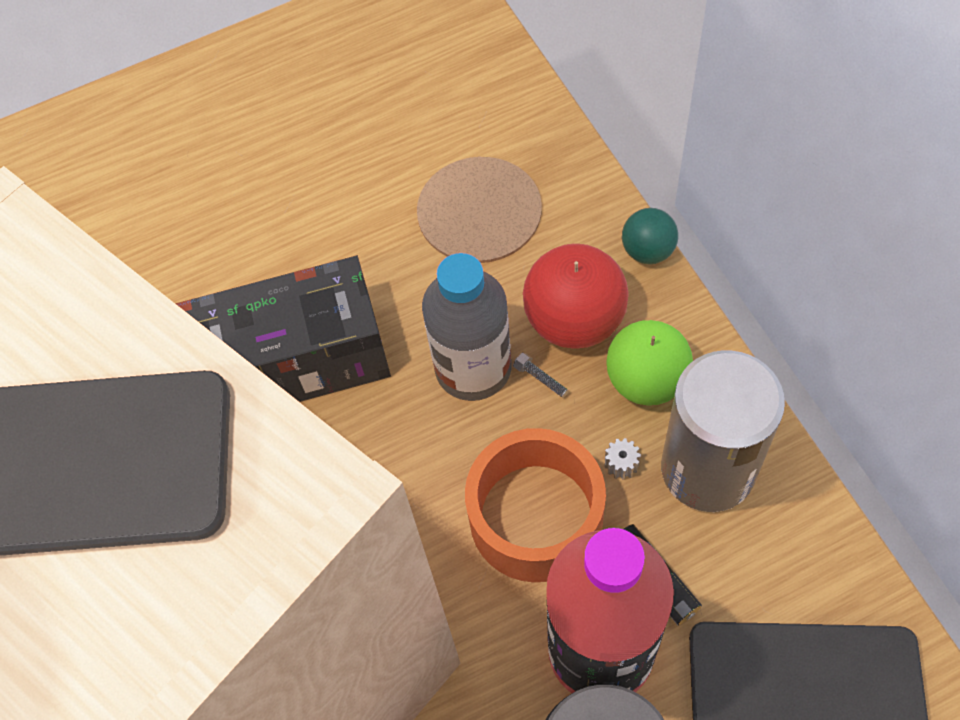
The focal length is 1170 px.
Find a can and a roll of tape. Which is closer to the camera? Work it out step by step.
Can: pixel (720, 429), depth ~ 70.5 cm
Roll of tape: pixel (514, 459), depth ~ 81.3 cm
Depths: 70.5 < 81.3
Closer to the camera: can
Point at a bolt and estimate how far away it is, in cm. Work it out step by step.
Position in the image: (539, 374)
Edges: (517, 358), (566, 394)
Size in the image = sqrt((566 - 517)**2 + (394 - 358)**2) = 61 px
True size ~ 4.5 cm
Distance from the camera = focal length * true size / size in the image = 1170 * 4.5 / 61 = 86.3 cm
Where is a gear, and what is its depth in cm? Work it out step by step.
Position in the image: (622, 459)
Edges: (623, 441), (623, 479)
Size in the image = 479 - 441 = 38 px
True size ~ 2.6 cm
Distance from the camera = focal length * true size / size in the image = 1170 * 2.6 / 38 = 80.1 cm
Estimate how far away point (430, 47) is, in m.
1.015
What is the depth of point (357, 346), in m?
0.817
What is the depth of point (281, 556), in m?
0.469
